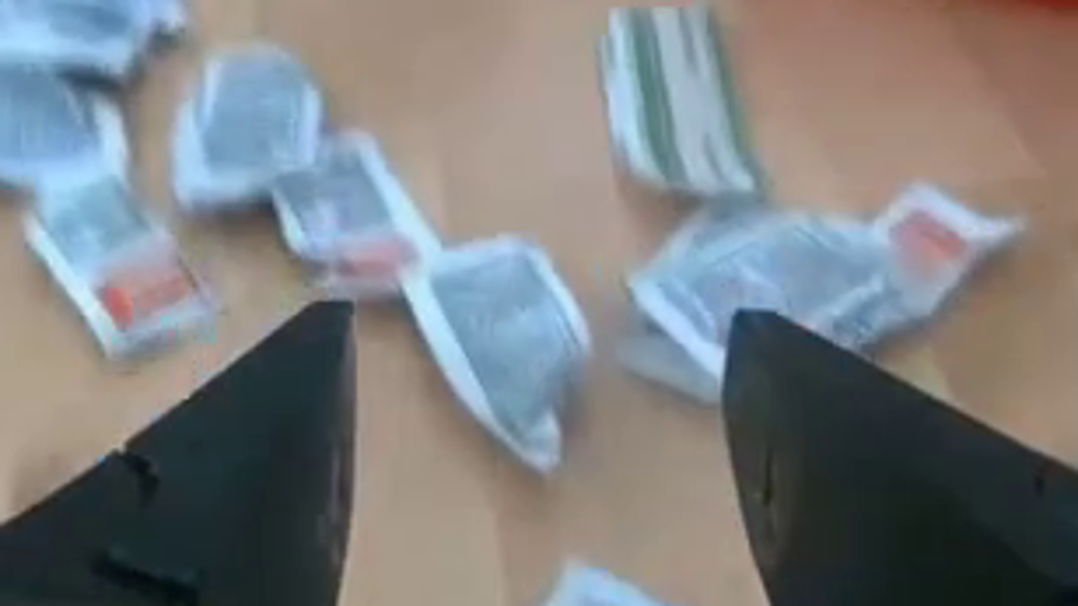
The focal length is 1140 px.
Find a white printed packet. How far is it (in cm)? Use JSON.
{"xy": [491, 299], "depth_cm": 24.2}
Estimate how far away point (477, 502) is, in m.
0.206
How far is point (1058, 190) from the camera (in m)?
0.253
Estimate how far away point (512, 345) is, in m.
0.232
